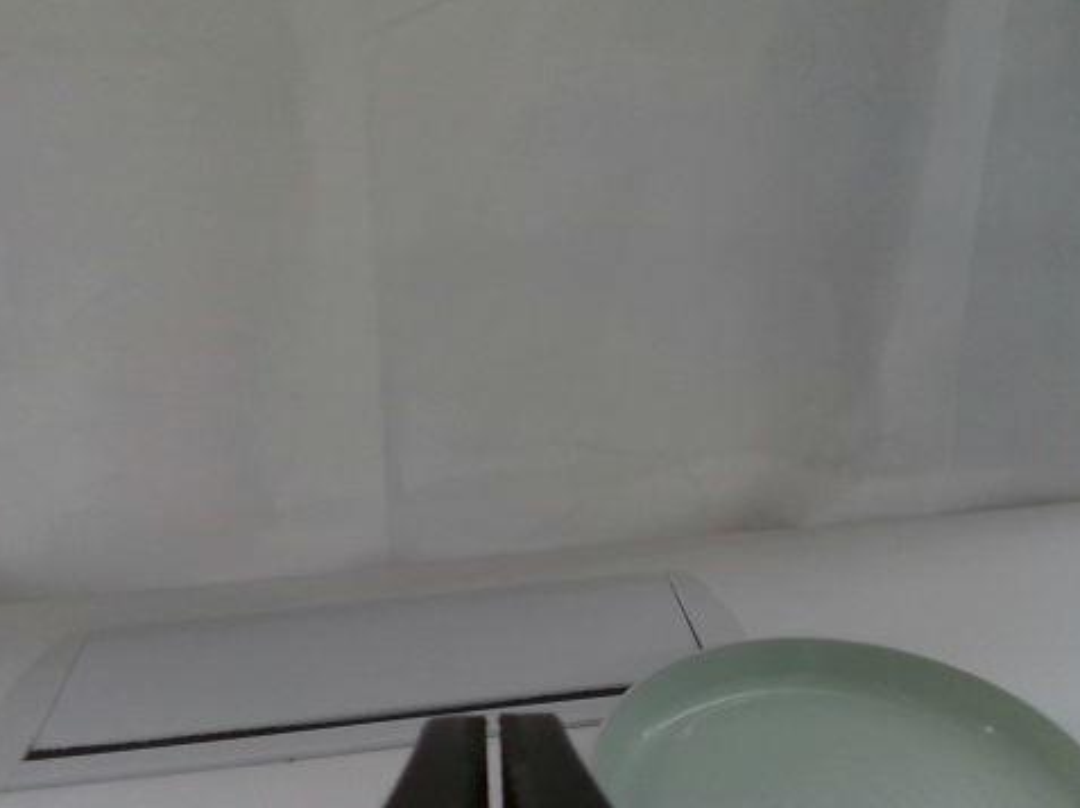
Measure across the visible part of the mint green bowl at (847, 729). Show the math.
Actual span ~ 17.5 cm
Opposite edges: (605, 723), (1056, 723)
Apparent span = 1056 - 605 = 451 px
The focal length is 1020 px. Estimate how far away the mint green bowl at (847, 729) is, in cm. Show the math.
Distance from the camera = focal length * actual span / apparent span = 1020 * 17.5 / 451 = 39.6 cm
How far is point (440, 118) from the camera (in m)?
0.496
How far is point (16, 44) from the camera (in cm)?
46.5
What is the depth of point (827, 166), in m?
0.533
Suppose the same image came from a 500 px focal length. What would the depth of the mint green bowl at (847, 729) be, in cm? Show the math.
Distance from the camera = focal length * actual span / apparent span = 500 * 17.5 / 451 = 19.4 cm
